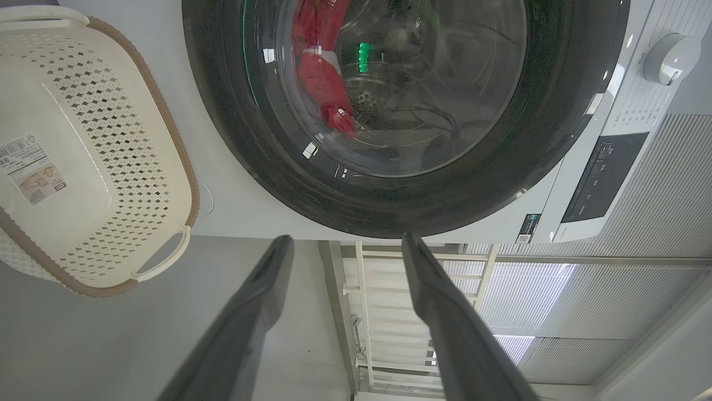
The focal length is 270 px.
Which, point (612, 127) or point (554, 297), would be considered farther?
point (554, 297)

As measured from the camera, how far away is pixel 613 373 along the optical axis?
2122 mm

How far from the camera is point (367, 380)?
97.88 inches

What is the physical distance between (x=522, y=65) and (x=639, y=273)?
79.89 inches

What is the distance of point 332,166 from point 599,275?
2.005 m

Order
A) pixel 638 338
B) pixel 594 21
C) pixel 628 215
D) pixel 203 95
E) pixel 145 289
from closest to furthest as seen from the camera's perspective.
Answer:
pixel 594 21, pixel 203 95, pixel 145 289, pixel 628 215, pixel 638 338

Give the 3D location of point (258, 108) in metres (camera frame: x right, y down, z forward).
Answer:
(-0.134, -0.146, 0.373)

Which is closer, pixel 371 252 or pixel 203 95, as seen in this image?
pixel 203 95

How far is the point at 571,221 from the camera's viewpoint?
0.420 meters

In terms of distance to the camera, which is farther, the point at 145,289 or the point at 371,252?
the point at 371,252

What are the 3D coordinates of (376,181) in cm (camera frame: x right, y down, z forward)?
(3.4, -5.4, 44.5)

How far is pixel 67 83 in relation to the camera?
1.163 feet

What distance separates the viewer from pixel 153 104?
0.381 meters

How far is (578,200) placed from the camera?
400 mm

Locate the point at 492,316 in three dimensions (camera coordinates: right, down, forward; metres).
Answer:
(0.988, 0.740, 1.968)

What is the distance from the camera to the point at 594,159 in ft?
1.198

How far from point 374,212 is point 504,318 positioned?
201.5 cm

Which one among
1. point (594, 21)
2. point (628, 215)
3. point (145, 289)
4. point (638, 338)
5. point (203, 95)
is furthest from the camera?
point (638, 338)

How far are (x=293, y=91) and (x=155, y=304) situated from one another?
0.525 meters

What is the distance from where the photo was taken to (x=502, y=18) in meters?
0.315

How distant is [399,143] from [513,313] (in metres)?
2.007

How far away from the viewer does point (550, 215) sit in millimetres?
417

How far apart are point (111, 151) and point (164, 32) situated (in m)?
0.206
